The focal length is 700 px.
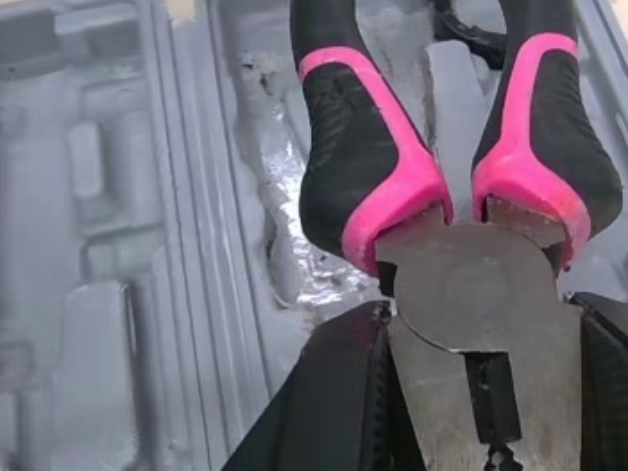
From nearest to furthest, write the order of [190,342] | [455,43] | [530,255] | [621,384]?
[621,384] < [530,255] < [190,342] < [455,43]

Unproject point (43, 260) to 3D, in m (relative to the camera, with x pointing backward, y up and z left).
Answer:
(-0.204, -0.007, 0.073)

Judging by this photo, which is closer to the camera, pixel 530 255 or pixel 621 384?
pixel 621 384

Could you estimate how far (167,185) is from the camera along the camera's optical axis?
0.201 metres

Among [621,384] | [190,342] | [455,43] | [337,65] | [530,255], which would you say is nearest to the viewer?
[621,384]

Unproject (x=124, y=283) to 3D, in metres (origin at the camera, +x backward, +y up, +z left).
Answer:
(-0.195, -0.013, 0.049)

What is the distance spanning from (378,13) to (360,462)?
0.194 metres

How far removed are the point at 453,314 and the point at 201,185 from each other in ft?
0.420

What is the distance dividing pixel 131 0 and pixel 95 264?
0.269 feet

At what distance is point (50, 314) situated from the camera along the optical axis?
197mm

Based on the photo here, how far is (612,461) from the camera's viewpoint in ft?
0.239

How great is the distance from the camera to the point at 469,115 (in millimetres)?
203

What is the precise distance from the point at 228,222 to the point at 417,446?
0.128m

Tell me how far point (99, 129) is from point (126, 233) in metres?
0.036

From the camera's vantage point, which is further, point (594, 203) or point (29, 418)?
point (29, 418)

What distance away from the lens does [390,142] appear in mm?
105

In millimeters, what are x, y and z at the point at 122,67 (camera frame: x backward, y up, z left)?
(-229, 52, 58)

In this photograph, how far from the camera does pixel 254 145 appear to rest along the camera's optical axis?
214 mm

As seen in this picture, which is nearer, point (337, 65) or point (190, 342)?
point (337, 65)

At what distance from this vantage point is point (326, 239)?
10.5 centimetres

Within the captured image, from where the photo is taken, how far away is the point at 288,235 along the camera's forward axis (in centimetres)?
19.9

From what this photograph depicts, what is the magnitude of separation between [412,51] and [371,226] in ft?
0.457

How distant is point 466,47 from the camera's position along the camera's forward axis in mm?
210
